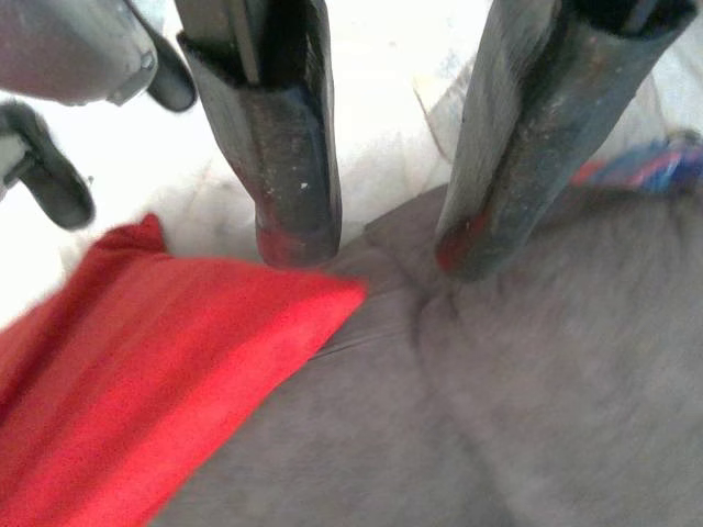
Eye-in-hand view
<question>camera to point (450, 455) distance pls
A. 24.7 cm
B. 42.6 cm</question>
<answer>B</answer>
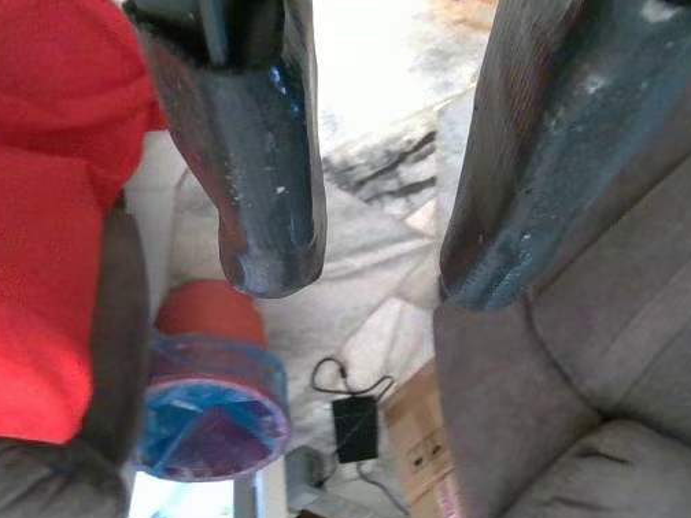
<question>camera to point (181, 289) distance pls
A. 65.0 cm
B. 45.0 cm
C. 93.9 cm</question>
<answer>C</answer>
